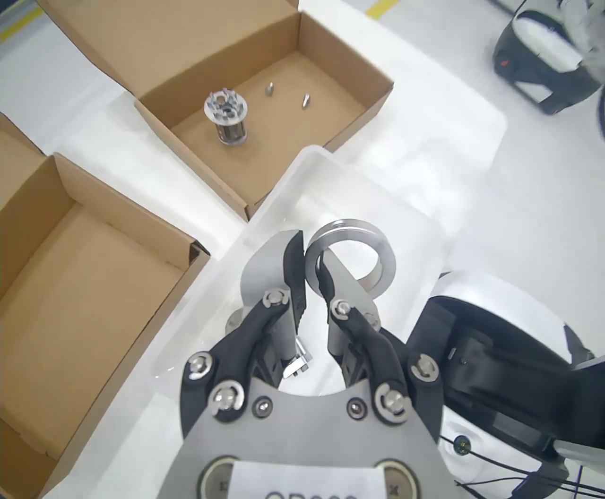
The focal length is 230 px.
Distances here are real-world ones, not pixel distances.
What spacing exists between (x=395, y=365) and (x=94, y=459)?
1.327ft

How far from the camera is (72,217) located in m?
0.297

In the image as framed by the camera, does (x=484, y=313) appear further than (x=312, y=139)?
Yes

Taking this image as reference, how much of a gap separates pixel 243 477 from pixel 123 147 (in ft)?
1.441

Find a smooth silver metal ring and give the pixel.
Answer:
(348,258)

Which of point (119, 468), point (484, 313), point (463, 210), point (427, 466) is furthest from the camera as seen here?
point (484, 313)

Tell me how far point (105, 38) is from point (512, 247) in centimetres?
157.3

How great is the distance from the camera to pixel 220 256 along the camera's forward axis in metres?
0.314

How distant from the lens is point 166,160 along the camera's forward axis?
0.336 m

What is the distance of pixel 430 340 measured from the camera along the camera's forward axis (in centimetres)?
69.0

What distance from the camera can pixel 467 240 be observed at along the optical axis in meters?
1.070

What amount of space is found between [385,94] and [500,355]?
76.7cm

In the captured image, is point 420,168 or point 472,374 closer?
point 420,168

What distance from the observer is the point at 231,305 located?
1.001 ft

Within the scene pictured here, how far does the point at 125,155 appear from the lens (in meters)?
0.331

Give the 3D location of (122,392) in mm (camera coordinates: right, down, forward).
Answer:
(-223, 176, 266)

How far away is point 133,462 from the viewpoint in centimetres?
25.6

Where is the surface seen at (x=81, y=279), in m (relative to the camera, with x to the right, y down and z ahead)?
(-0.290, 0.037, 0.283)
